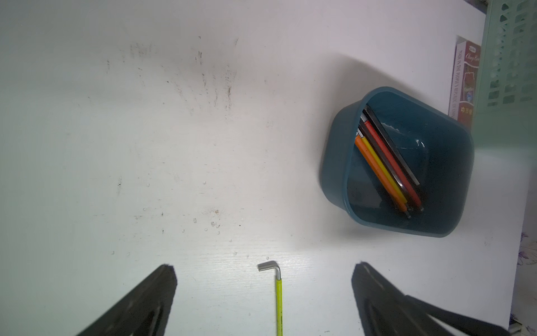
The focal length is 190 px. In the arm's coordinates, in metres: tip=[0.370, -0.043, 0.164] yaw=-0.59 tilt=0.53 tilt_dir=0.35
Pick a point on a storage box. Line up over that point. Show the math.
Storage box: pixel (337, 162)
Going straight down, the gripper lands at: (226, 201)
Error right in the picture ≈ 0.137 m
Error up in the picture ≈ 0.046 m
Picture right, in the arm's axes = (cos(yaw), sin(yaw)) = (cos(-0.59), sin(-0.59)) = (0.831, -0.556)
Picture up, in the arm's axes = (-sin(yaw), cos(yaw)) = (0.556, 0.831)
Move = error right × picture right + error up × picture up = 0.137 × (0.831, -0.556) + 0.046 × (0.556, 0.831) = (0.139, -0.038) m
Goal = tip + move = (0.370, -0.043) + (0.139, -0.038) = (0.509, -0.081) m
Length of the move = √(0.139² + (-0.038)²) = 0.144 m
Lined up before moving (within 0.02 m)? 0.144 ≥ 0.02, so no
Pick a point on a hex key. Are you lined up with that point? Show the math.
Hex key: pixel (279, 302)
Going straight down, the gripper lands at: (226, 201)
Error right in the picture ≈ 0.073 m
Error up in the picture ≈ -0.145 m
Picture right, in the arm's axes = (cos(yaw), sin(yaw)) = (cos(-0.59), sin(-0.59)) = (0.831, -0.556)
Picture up, in the arm's axes = (-sin(yaw), cos(yaw)) = (0.556, 0.831)
Move = error right × picture right + error up × picture up = 0.073 × (0.831, -0.556) + (-0.145) × (0.556, 0.831) = (-0.020, -0.161) m
Goal = tip + move = (0.370, -0.043) + (-0.020, -0.161) = (0.350, -0.204) m
Length of the move = √((-0.020)² + (-0.161)²) = 0.162 m
Lined up (within 0.02 m)? 0.162 ≥ 0.02, so no
